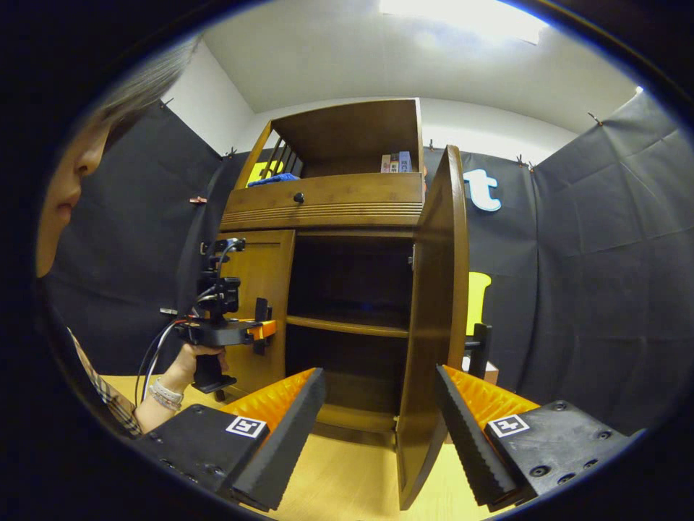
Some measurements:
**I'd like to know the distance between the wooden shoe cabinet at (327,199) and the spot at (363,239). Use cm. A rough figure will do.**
14

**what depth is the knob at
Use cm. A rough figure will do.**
53

